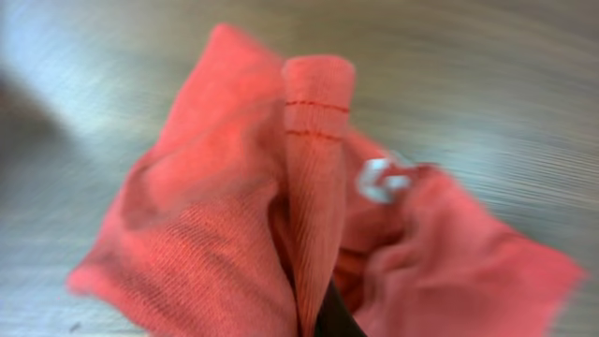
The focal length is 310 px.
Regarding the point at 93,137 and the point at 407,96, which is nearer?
the point at 93,137

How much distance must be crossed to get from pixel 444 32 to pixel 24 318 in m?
0.361

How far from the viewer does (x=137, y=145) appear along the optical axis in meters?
0.199

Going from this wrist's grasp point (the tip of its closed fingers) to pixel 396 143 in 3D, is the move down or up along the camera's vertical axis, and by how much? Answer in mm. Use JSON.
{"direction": "up", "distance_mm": 54}

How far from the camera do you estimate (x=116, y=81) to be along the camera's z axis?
19.3cm

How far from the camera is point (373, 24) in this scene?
228 millimetres

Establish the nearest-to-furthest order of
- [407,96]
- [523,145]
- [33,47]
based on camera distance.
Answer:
[33,47]
[407,96]
[523,145]

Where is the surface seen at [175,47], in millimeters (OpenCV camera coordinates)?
(-82, -81, 199)

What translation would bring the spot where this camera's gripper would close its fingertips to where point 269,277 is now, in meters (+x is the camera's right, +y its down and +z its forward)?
(-0.007, -0.007, -0.019)

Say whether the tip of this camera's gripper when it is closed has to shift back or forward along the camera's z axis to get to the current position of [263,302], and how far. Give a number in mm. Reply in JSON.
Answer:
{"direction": "back", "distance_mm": 24}

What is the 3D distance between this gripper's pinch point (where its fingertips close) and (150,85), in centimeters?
16.7

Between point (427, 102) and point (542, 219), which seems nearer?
point (427, 102)

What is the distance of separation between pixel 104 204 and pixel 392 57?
9.08 inches

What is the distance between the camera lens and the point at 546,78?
0.267 metres

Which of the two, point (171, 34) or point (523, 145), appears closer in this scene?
point (171, 34)

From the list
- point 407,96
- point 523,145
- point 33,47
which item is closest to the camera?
point 33,47

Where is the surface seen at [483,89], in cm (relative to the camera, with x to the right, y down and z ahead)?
(15.5, -6.8, 25.4)

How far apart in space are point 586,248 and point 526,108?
0.159 m

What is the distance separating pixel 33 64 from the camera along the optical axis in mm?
183

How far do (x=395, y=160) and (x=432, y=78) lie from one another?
7.4 cm

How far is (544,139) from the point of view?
27.3 cm

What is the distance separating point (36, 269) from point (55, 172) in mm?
63

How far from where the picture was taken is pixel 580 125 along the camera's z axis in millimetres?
281

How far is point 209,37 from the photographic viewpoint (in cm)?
20.3

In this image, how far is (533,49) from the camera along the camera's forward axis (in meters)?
0.262

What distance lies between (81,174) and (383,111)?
0.215 metres

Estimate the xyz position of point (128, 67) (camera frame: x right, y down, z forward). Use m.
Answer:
(-0.110, -0.066, 0.194)
